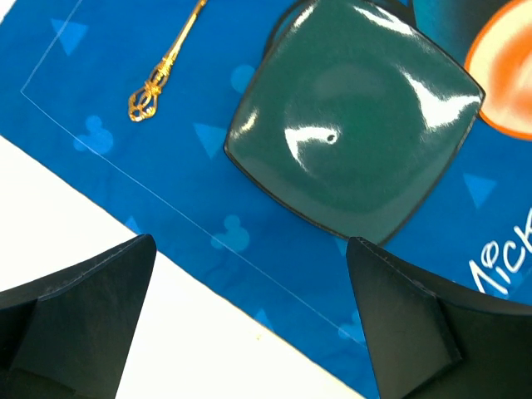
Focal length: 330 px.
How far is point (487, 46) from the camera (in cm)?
28.6
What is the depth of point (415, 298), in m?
0.083
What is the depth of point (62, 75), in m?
0.290
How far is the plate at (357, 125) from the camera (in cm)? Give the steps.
Physical size ≈ 18.3 cm
Edges: (289, 208), (407, 25)
Size in pixels = √((407 - 289)² + (208 - 25)²) = 218 px
Depth = focal length · physical size / size in pixels = 330 · 18.3 / 218 = 27.7 cm
